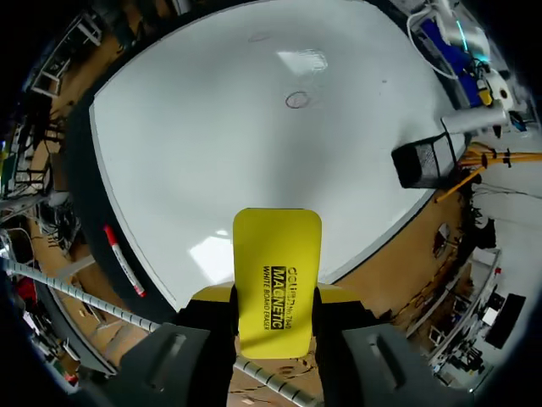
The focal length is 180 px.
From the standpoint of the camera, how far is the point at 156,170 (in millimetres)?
221

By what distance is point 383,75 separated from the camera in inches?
9.50

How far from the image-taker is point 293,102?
23.3cm

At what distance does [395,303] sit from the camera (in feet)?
4.167

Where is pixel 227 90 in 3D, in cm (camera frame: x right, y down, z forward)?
(-7.3, -17.7, 22.1)

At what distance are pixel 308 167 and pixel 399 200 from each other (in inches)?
7.29

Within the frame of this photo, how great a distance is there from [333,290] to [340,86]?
302 millimetres

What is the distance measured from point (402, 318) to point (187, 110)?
235.7cm

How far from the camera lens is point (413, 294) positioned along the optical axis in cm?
129.6

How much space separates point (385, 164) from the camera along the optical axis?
25.8cm

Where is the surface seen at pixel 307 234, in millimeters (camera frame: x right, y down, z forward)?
(17, 14, 91)

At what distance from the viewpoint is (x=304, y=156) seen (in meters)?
0.243

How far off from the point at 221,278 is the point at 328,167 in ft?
0.752

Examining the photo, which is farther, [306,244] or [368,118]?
[368,118]

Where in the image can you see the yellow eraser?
[277,254]

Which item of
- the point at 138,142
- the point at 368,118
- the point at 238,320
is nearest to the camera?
the point at 238,320

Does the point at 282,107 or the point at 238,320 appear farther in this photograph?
the point at 282,107

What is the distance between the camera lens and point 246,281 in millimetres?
87
